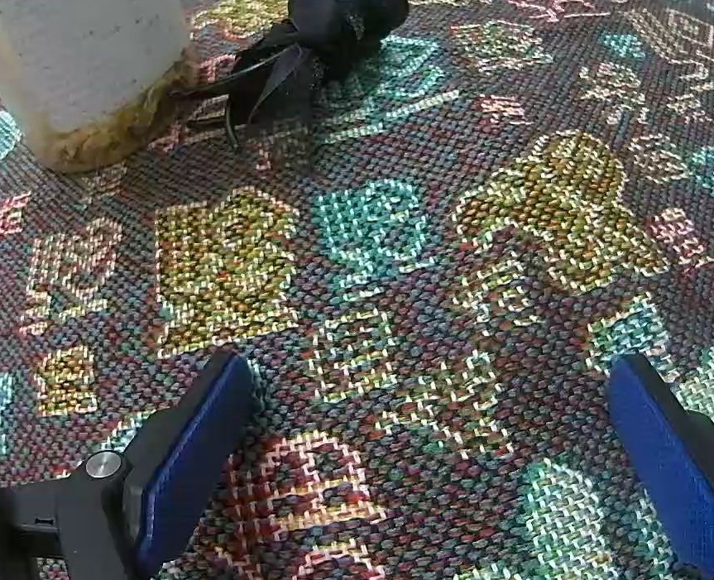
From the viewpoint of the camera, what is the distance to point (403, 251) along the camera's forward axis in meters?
0.140

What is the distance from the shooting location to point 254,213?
0.153m

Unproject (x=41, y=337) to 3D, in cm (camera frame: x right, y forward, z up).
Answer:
(-9.9, 13.9, -1.8)

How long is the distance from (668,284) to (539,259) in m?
0.039

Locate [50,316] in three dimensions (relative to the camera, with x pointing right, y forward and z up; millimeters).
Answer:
(-98, 142, -11)

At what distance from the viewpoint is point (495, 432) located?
11.1cm

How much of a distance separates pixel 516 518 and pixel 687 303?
0.075 m

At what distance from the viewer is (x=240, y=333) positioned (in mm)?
134

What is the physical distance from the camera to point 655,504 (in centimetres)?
8.0

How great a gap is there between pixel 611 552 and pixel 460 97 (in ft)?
0.491

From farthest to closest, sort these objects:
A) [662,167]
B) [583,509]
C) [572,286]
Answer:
1. [662,167]
2. [572,286]
3. [583,509]

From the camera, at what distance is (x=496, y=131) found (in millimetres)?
157

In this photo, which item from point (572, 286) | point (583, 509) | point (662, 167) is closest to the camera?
point (583, 509)

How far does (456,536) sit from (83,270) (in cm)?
13.2

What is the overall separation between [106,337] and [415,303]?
0.089 m

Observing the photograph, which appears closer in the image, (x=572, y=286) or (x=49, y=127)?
(x=572, y=286)

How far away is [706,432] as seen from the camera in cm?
7.5

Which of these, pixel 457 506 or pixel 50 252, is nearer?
pixel 457 506

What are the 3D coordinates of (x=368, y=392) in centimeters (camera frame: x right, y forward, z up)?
(0.2, 12.1, -2.4)

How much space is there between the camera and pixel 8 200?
6.73 inches

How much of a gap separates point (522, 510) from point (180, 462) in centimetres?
7.0

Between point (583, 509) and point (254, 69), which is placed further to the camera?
point (254, 69)

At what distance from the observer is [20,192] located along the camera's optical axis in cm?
17.6
